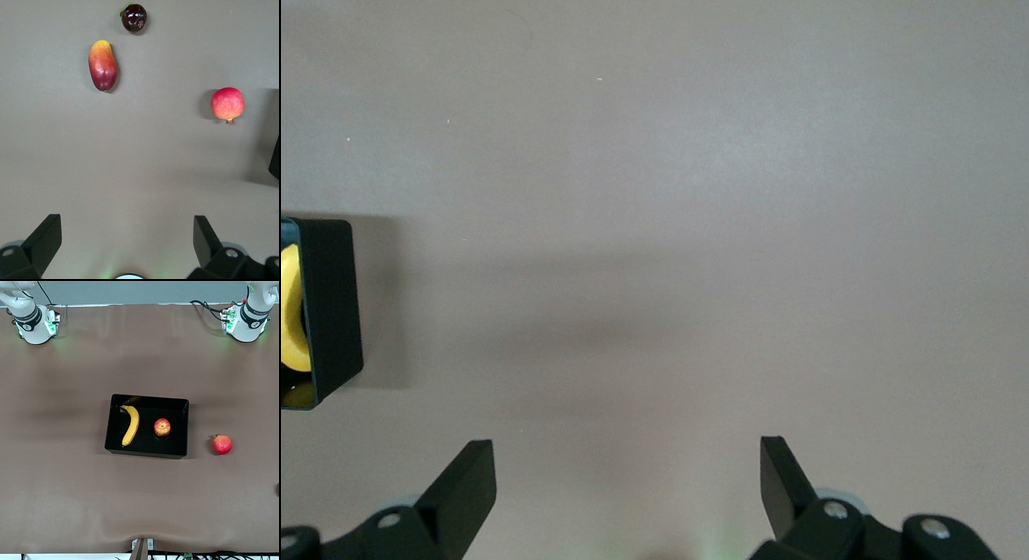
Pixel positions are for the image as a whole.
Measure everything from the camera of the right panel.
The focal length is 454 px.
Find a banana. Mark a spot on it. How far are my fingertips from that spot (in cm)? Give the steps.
Where the fingertips would meet: at (628, 445), depth ≈ 16.4 cm
Banana: at (291, 316), depth ≈ 57.1 cm
Forward = object depth - fingertip depth = 57.1 - 16.4 = 40.7 cm
Right of the fingertips ≈ -45.7 cm
Down from the fingertips ≈ -1.5 cm
Distance = √(forward² + right² + down²) = √(40.7² + (-45.7)² + (-1.5)²) = 61.2 cm
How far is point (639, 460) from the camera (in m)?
0.67
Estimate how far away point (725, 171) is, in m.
0.59
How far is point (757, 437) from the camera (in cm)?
65.5
